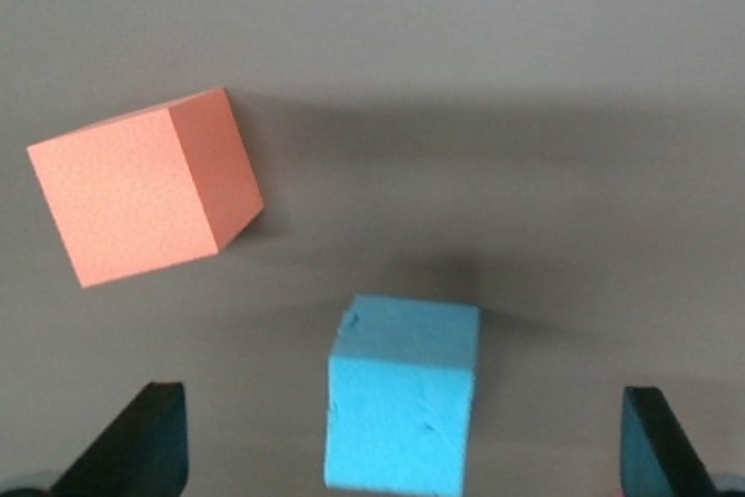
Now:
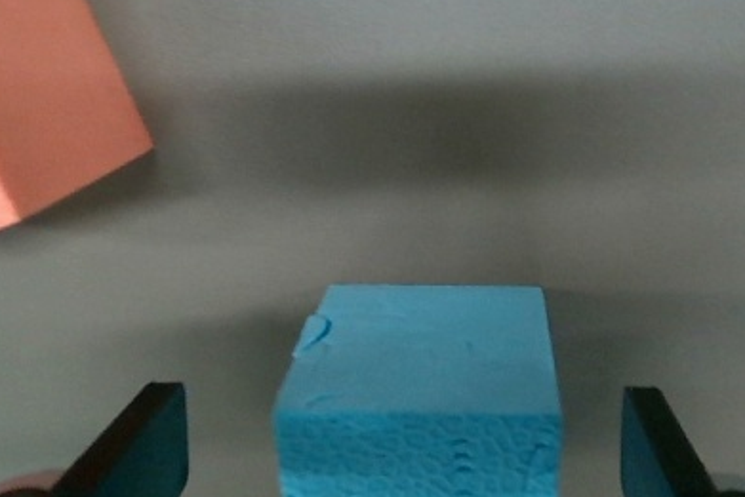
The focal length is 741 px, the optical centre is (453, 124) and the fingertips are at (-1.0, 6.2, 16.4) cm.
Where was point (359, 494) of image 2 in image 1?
[368, 402]
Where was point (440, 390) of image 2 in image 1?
[414, 355]
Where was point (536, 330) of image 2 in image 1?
[469, 329]
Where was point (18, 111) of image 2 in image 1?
[216, 194]
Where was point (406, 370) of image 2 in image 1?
[397, 344]
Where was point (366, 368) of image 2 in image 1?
[375, 341]
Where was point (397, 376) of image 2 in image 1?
[392, 347]
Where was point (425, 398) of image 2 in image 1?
[406, 359]
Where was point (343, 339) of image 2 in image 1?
[364, 325]
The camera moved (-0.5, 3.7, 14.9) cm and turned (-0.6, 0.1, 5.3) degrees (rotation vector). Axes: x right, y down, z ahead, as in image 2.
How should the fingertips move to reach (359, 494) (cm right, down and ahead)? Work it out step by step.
Same point in image 1: (368, 402)
Lens distortion: small
With the camera's turn undone = (368, 402) rotated by (0.6, -0.1, -5.3) degrees = (393, 400)
Parallax in y = 400 - 494 = -94 px
Pixels from centre = 400 - 124 = 276 px
Depth = (focal length × move down - pixels from centre × move ahead) / parallax = (741 × 3.7 - 276 × 14.9) / (-94) = (2741.7 - 4112.4) / (-94) = -1370.7 / (-94) = 14.6 cm
Right of the camera = (x - centre x) × depth / focal length = (359 - 453) × 14.6 / 741 = -1.9 cm
Down from the camera = (y - centre y) × depth / focal length = (494 - 124) × 14.6 / 741 = 7.3 cm
Offset = (right, down, depth) - fingertips = (-1.9, 7.3, 14.6) - (-1.0, 6.2, 16.4) = (-0.9, 1.1, -1.8) cm
Between the fingers? yes
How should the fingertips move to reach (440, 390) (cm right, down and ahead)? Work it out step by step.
Same point in image 1: (414, 355)
Lens distortion: small
With the camera's turn undone = (414, 355) rotated by (0.6, -0.1, -5.3) degrees = (434, 349)
Parallax in y = 349 - 390 = -41 px
Pixels from centre = 349 - 124 = 225 px
Depth = (focal length × move down - pixels from centre × move ahead) / parallax = (741 × 3.7 - 225 × 14.9) / (-41) = (2741.7 - 3352.5) / (-41) = -610.8 / (-41) = 14.9 cm
Right of the camera = (x - centre x) × depth / focal length = (440 - 453) × 14.9 / 741 = -0.3 cm
Down from the camera = (y - centre y) × depth / focal length = (390 - 124) × 14.9 / 741 = 5.3 cm
Offset = (right, down, depth) - fingertips = (-0.3, 5.3, 14.9) - (-1.0, 6.2, 16.4) = (0.7, -0.9, -1.5) cm
Between the fingers? yes
